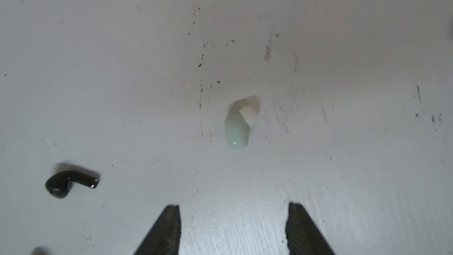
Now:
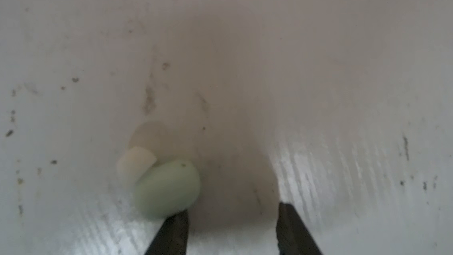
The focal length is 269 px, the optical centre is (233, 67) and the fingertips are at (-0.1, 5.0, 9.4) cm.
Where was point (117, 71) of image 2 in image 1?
[253, 37]
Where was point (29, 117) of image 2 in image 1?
[210, 58]
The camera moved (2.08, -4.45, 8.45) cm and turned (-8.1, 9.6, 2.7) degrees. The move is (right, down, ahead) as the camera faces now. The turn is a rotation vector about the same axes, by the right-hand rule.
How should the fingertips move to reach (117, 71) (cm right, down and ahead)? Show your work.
In image 1: (253, 37)
Lens distortion: small
Without the rotation = (253, 37) rotated by (8.1, -9.6, -2.7) degrees = (205, -2)
Disparity in x = 205 − 117 = 88 px
Pixels from centre = 205 − 233 = -28 px
Depth = (focal length × move right − pixels from centre × move ahead) ÷ disparity = (269 × 2.08 − (-28) × 8.45) ÷ 88 = (559.52 − (-236.6)) ÷ 88 = 796.12 ÷ 88 = 9.0 cm
Right of the camera = (x − centre x) × depth ÷ focal length = (117 − 233) × 9.0 ÷ 269 = -3.9 cm
Down from the camera = (y − centre y) × depth ÷ focal length = (71 − 67) × 9.0 ÷ 269 = 0.1 cm
From the fingertips = (right, down, depth) − fingertips = (-3.9, 0.1, 9.0) − (-0.1, 5.0, 9.4) = (-3.8, -4.9, -0.4) cm
If I closed now, would that point be between the fingertips? no
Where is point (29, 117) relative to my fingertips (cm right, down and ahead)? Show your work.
In image 1: (210, 58)
Lens distortion: small
Without the rotation = (210, 58) rotated by (8.1, -9.6, -2.7) degrees = (161, 21)
Disparity in x = 161 − 29 = 132 px
Pixels from centre = 161 − 233 = -72 px
Depth = (focal length × move right − pixels from centre × move ahead) ÷ disparity = (269 × 2.08 − (-72) × 8.45) ÷ 132 = (559.52 − (-608.4)) ÷ 132 = 1167.92 ÷ 132 = 8.8 cm
Right of the camera = (x − centre x) × depth ÷ focal length = (29 − 233) × 8.8 ÷ 269 = -6.7 cm
Down from the camera = (y − centre y) × depth ÷ focal length = (117 − 67) × 8.8 ÷ 269 = 1.6 cm
From the fingertips = (right, down, depth) − fingertips = (-6.7, 1.6, 8.8) − (-0.1, 5.0, 9.4) = (-6.6, -3.4, -0.6) cm
If I closed now, would that point be between the fingertips? no
